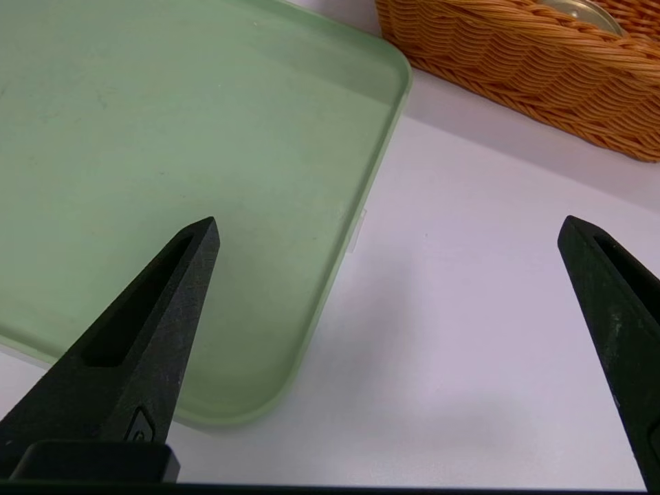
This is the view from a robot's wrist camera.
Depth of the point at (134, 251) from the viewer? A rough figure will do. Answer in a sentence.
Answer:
From the viewpoint of this photo, the point at (134, 251) is 24 centimeters away.
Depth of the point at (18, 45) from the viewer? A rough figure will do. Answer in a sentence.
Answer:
From the viewpoint of this photo, the point at (18, 45) is 29 centimeters away.
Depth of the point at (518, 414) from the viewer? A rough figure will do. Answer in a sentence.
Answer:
From the viewpoint of this photo, the point at (518, 414) is 22 centimeters away.
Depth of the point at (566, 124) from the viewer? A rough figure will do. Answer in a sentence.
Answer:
From the viewpoint of this photo, the point at (566, 124) is 31 centimeters away.
